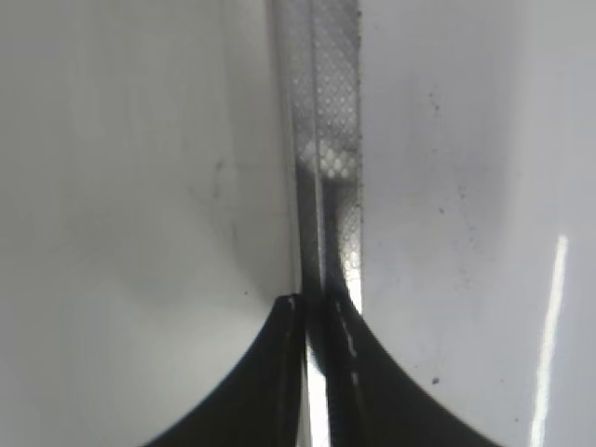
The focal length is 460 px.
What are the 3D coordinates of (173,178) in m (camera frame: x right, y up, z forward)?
(-0.031, 0.007, 0.113)

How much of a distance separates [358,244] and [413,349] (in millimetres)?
36

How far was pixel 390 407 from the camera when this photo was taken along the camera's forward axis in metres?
0.071

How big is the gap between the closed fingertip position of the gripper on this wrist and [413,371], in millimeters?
36

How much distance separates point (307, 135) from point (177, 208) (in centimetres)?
3.7

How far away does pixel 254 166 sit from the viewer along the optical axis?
11.5 centimetres

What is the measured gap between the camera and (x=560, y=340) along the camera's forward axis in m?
0.139

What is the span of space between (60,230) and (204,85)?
0.165 feet

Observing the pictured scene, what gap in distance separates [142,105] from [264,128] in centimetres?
2.9

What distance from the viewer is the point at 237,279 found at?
12.3 cm

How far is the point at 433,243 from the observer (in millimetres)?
123

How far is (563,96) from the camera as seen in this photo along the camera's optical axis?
0.116 m

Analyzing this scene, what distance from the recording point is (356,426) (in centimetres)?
6.7

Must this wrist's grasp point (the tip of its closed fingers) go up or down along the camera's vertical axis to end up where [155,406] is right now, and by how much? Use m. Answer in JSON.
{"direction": "down", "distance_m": 0.025}

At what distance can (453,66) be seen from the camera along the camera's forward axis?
4.35 inches

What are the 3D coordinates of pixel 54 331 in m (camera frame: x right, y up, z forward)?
(-0.064, -0.032, 0.121)

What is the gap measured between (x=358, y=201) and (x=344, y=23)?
0.042 m

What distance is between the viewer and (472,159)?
0.118 m

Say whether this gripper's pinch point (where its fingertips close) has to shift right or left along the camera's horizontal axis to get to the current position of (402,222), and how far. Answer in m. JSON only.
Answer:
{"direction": "right", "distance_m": 0.025}

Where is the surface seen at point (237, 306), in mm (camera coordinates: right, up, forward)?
(-17, -27, 125)

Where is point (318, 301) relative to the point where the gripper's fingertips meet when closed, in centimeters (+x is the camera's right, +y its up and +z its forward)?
(0.3, 0.9, -1.0)

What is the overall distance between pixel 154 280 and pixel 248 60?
61mm
